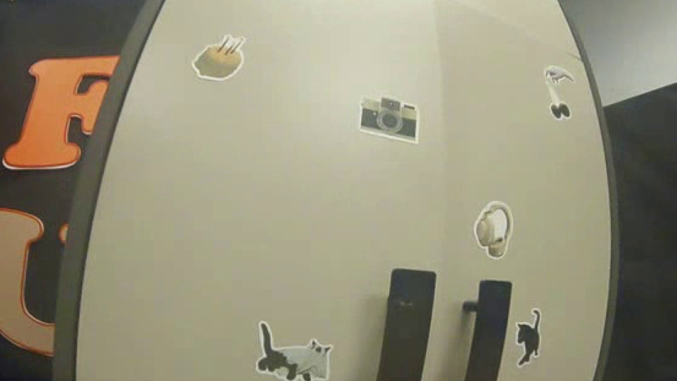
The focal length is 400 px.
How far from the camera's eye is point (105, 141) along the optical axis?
25.3 centimetres

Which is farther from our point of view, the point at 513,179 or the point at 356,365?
the point at 513,179

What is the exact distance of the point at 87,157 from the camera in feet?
0.81

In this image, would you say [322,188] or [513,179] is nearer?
[322,188]

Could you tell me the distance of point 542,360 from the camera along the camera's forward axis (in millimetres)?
301

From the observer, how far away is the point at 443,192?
31.5cm

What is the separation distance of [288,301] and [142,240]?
11.1cm

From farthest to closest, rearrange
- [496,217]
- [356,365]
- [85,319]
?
[496,217] > [356,365] > [85,319]

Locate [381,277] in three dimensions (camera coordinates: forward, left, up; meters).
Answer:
(0.278, -0.032, -0.071)

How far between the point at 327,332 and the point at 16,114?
0.84m

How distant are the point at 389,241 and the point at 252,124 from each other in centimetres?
14.4

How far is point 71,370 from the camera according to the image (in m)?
0.20

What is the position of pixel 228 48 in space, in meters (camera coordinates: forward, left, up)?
(0.303, 0.089, 0.138)

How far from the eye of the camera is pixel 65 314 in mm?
210

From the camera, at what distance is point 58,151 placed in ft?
2.13

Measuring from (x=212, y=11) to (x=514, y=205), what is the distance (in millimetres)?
339

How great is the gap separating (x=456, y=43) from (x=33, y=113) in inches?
32.23

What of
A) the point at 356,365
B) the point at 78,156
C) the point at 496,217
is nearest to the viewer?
the point at 356,365

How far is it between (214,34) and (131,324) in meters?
0.27

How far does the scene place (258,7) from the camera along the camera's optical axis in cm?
32.6

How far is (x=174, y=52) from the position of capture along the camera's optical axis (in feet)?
0.95

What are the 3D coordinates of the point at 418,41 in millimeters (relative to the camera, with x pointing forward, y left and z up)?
(364, -83, 170)

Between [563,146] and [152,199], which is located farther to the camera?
[563,146]
